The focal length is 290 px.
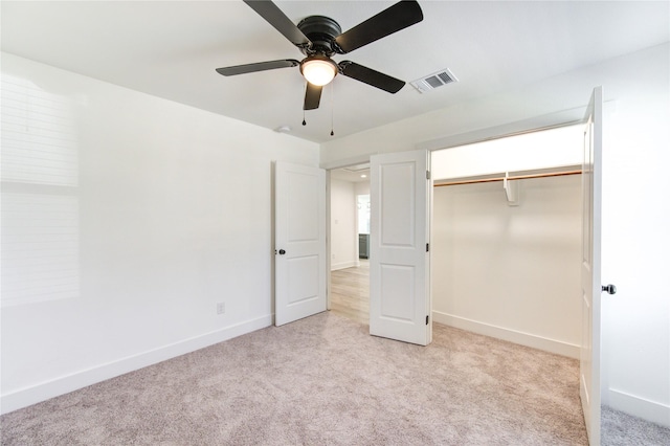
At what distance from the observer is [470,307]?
3295 millimetres

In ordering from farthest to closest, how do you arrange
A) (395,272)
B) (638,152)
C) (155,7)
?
(395,272) → (638,152) → (155,7)

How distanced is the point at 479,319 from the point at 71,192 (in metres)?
4.04

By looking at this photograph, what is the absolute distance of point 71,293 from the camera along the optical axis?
7.22 ft

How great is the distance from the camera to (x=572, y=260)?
105 inches

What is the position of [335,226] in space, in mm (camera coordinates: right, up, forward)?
(13, -94, 7348)

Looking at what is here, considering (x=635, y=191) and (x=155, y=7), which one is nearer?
(x=155, y=7)

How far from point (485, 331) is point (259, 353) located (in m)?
2.43

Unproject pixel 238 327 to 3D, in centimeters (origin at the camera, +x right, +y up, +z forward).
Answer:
(-108, -117, 320)

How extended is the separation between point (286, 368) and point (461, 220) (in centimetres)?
247

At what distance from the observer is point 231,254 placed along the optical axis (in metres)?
3.17

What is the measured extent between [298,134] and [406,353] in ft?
9.31

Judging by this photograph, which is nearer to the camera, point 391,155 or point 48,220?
point 48,220

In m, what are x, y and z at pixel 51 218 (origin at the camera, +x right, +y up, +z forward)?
(-2.11, 0.04, 2.13)

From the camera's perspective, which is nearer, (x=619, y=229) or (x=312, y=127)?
(x=619, y=229)

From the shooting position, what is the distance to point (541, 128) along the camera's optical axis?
2.30m

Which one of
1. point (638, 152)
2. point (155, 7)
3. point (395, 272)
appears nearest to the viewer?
point (155, 7)

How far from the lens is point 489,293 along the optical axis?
10.4 ft

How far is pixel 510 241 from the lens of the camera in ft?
9.93

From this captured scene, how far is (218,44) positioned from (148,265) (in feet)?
6.38

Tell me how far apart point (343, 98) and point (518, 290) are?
8.61ft

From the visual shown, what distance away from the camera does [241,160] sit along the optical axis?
326cm

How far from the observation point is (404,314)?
3016 millimetres
